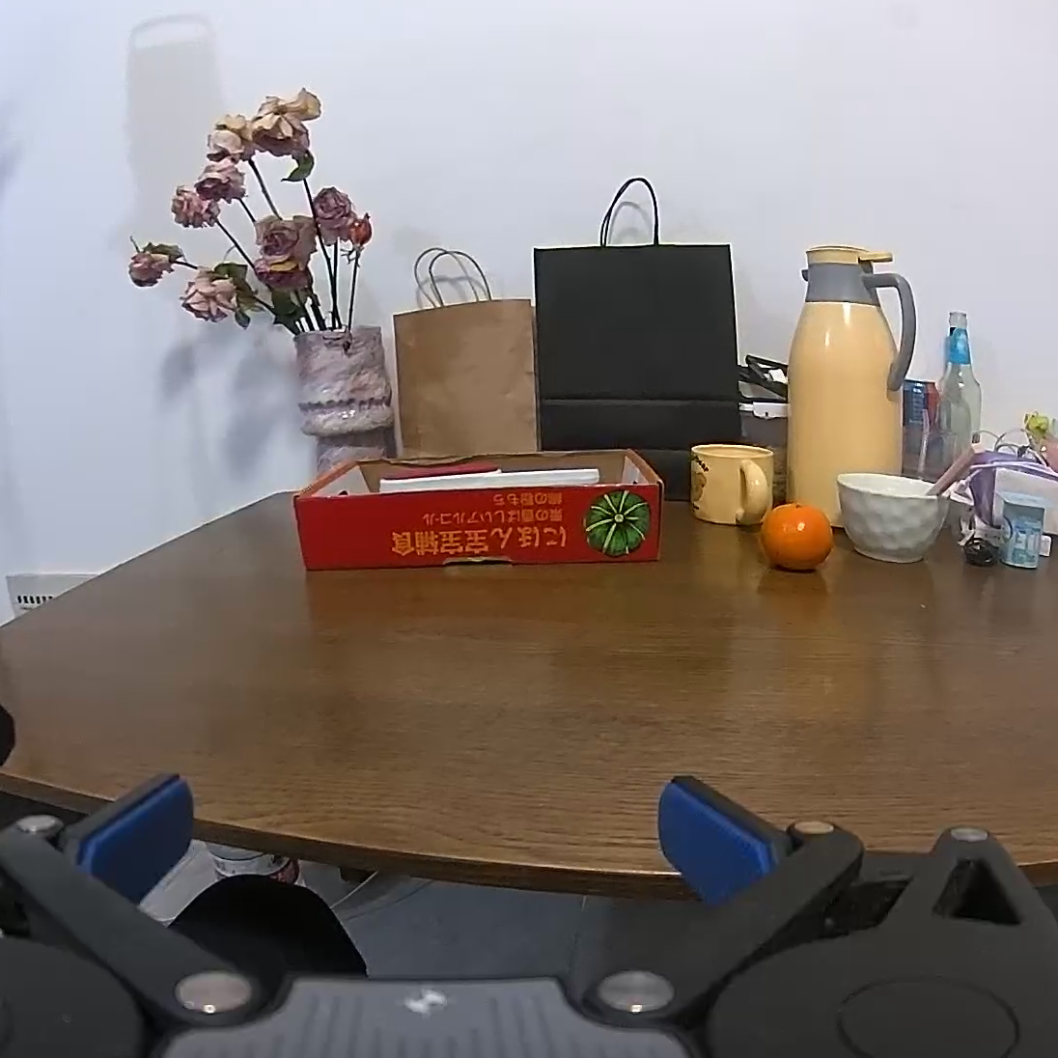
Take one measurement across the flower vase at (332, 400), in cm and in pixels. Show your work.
Physical size ≈ 12.8 cm
Edge pixels: (298, 403), (391, 395)
Size in the image = √((391 - 298)² + (403 - 395)²) = 93 px
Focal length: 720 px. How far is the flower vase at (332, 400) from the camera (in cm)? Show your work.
Depth = focal length · physical size / size in the image = 720 · 12.8 / 93 = 99.1 cm
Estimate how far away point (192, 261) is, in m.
1.048
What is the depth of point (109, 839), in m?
0.094
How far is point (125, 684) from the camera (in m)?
0.447
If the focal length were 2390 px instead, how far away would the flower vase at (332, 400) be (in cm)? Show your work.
Depth = focal length · physical size / size in the image = 2390 · 12.8 / 93 = 328.9 cm
